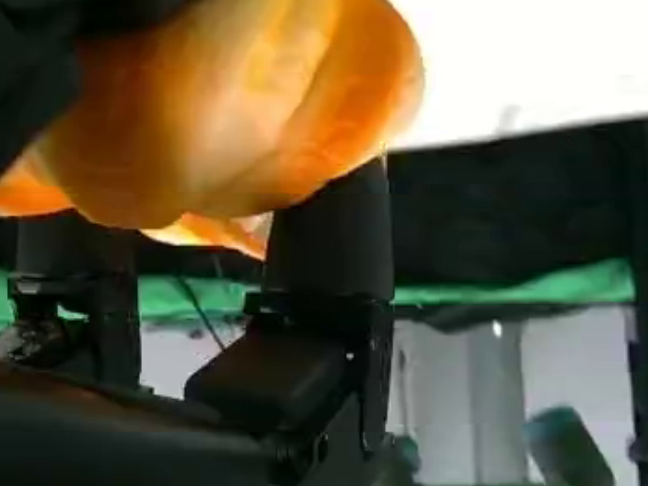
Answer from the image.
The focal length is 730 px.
Find the depth of the spot at pixel 514,220.

Roughly 76.5 cm

What's the camera's distance to the spot at pixel 533,166?

Roughly 76.5 cm

Depth of the spot at pixel 537,94 from the viewer?

Roughly 37.5 cm

